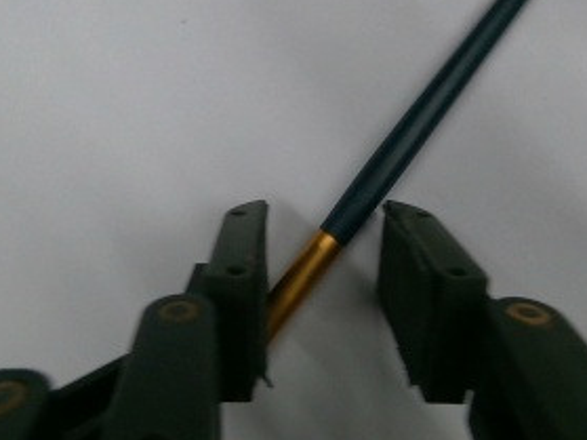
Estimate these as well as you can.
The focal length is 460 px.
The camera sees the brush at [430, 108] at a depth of 11cm.
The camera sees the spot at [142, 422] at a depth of 5cm.
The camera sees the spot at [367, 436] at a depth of 11cm.
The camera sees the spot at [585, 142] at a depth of 11cm.
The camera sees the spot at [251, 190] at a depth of 11cm.
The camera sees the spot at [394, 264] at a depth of 9cm.
